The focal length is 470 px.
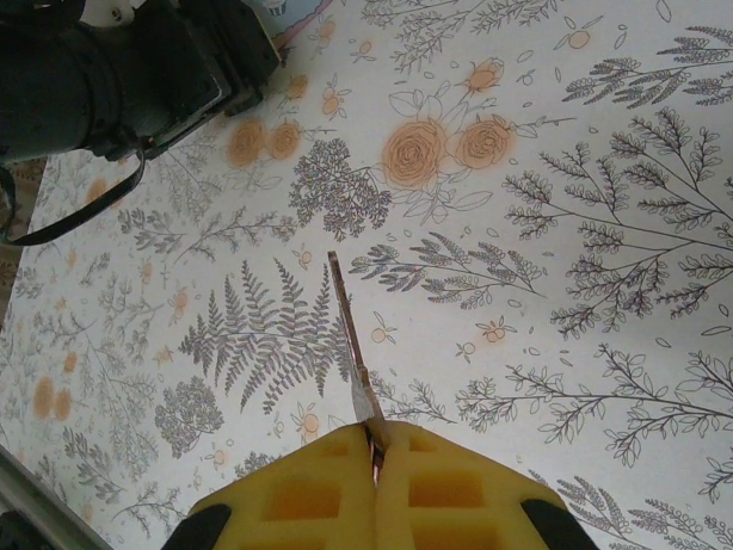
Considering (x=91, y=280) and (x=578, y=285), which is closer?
(x=578, y=285)

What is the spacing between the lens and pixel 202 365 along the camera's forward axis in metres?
0.331

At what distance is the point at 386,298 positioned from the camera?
0.257m

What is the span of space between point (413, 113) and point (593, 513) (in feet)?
0.710

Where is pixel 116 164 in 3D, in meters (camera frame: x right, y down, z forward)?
(-0.245, -0.109, 0.454)

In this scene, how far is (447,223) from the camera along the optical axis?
0.802 feet

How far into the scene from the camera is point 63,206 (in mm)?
503

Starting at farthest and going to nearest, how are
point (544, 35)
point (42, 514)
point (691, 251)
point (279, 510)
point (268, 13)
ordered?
1. point (42, 514)
2. point (268, 13)
3. point (544, 35)
4. point (691, 251)
5. point (279, 510)

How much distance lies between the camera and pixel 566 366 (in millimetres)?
201

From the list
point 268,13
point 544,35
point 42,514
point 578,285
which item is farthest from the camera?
point 42,514

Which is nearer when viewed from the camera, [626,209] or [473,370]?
[626,209]

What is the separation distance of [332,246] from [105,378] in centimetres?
25.6

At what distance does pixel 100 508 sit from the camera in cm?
36.9

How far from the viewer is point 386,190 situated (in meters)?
0.270

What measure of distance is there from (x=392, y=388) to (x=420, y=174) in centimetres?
11.7

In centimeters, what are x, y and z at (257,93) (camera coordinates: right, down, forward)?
(-7.7, -12.8, 32.8)

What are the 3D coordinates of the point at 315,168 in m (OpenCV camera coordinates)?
(-0.033, -0.069, 0.304)

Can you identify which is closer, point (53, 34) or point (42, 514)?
point (53, 34)

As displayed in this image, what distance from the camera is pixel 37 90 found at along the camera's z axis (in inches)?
7.65

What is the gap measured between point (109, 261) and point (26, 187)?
0.958 feet

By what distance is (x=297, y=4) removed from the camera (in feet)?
1.026

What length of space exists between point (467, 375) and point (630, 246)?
0.092 m

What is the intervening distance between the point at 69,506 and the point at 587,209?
45.8 centimetres
